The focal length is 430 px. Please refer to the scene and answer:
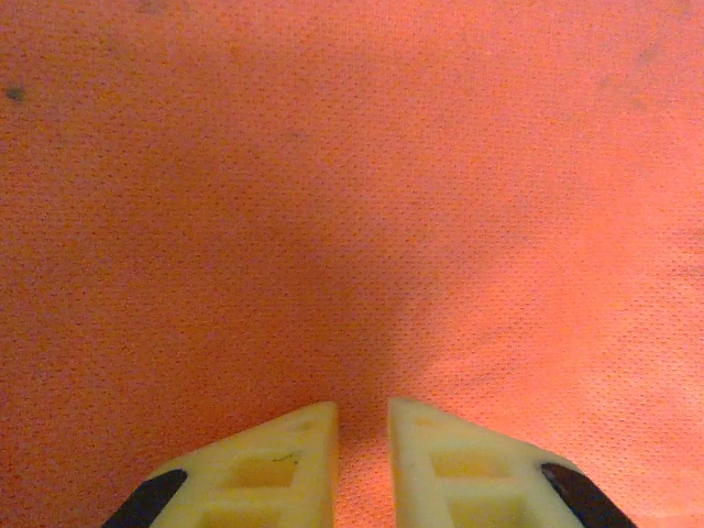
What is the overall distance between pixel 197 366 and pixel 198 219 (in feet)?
0.100

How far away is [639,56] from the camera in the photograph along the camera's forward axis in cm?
9.4

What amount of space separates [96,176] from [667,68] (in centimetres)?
12.2

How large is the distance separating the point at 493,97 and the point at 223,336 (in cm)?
7.5

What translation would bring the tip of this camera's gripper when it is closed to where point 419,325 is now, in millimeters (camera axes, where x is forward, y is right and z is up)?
(3, 13, 21)

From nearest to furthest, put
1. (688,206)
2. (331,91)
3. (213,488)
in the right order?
(213,488) < (331,91) < (688,206)

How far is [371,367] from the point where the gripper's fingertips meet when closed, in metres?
0.012

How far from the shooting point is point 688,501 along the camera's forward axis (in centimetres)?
11.2

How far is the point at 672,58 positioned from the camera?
95 millimetres

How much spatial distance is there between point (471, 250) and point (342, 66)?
0.153ft

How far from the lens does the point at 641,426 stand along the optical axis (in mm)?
112

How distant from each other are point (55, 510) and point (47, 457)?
12 millimetres

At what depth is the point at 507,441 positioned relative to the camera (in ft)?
0.232

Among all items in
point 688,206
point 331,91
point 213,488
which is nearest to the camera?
point 213,488

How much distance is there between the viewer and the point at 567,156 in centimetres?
9.5

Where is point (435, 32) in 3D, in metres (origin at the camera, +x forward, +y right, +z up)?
(0.084, 0.016, 0.046)

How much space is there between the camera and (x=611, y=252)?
10.2cm

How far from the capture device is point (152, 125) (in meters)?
0.078

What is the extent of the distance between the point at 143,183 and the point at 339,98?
0.132 feet

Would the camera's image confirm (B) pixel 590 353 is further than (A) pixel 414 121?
Yes

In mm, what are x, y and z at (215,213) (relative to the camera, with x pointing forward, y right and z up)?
(83, -27, 10)

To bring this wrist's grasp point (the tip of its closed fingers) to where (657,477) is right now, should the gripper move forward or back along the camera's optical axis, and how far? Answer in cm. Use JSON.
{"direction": "forward", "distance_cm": 1.7}

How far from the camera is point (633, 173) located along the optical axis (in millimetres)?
99

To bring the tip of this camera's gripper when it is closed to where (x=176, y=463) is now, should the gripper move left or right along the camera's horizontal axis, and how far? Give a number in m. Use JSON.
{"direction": "left", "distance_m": 0.030}

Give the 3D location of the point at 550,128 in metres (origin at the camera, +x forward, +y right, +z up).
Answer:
(0.093, 0.042, 0.030)

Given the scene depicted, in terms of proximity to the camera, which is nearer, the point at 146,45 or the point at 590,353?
the point at 146,45

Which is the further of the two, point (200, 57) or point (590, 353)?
point (590, 353)
